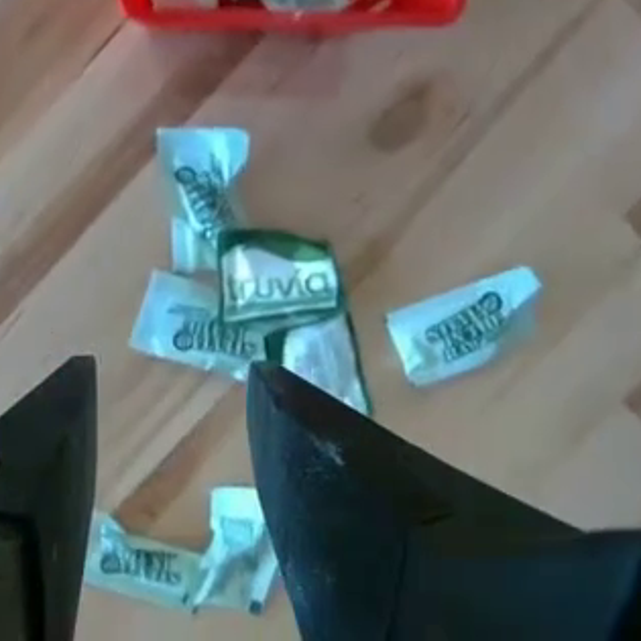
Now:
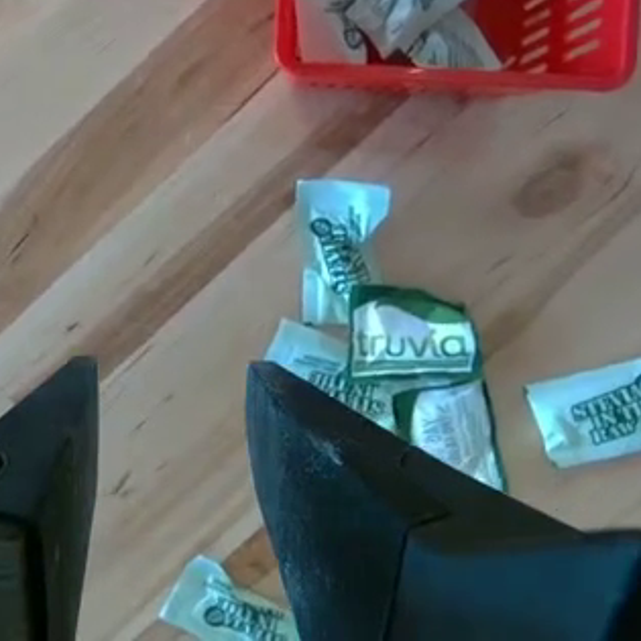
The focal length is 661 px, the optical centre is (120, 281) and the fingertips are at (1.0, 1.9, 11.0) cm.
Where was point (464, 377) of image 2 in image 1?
[330, 312]
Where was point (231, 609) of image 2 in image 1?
[125, 555]
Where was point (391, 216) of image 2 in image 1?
[252, 159]
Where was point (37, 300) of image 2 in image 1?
out of view
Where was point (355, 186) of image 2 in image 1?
[214, 132]
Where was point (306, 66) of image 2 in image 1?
[155, 12]
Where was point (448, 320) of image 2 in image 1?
[311, 258]
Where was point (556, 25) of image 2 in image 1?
out of view
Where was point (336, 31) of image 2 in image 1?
out of view
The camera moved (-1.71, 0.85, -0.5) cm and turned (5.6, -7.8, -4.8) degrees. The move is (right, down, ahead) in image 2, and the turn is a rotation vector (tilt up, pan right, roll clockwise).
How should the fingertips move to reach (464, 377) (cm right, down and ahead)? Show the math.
Match in image 1: (330, 312)
Lens distortion: small, but there's too little parallax to triangulate reliably
Estimated depth ≈ 25.8 cm
Right of the camera ≈ 13.6 cm
Down from the camera ≈ 3.8 cm
Offset = (right, down, depth) - fingertips = (13.6, 3.8, 25.8) - (1.0, 1.9, 11.0) = (12.6, 1.9, 14.8) cm
Would the fingertips close on that exact spot? no
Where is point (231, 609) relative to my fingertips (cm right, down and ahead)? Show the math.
Match in image 1: (125, 555)
Lens distortion: small
With the camera's turn undone = (125, 555) rotated by (-5.6, 7.8, 4.8) degrees = (191, 640)
Shift in x = 191 - 231 = -40 px
Pixels from centre = 191 - 120 = 71 px
Depth = (focal length * move right - pixels from centre * move ahead) / shift = (661 * (-1.71) - 71 * (-0.5)) / (-40) = (-1130.31 - (-35.5)) / (-40) = -1094.81 / (-40) = 27.4 cm
Right of the camera = (x - centre x) * depth / focal length = (231 - 120) * 27.4 / 661 = 4.6 cm
Down from the camera = (y - centre y) * depth / focal length = (609 - 281) * 27.4 / 661 = 13.6 cm
Offset = (right, down, depth) - fingertips = (4.6, 13.6, 27.4) - (1.0, 1.9, 11.0) = (3.6, 11.7, 16.4) cm
Would the fingertips close on that exact spot? no
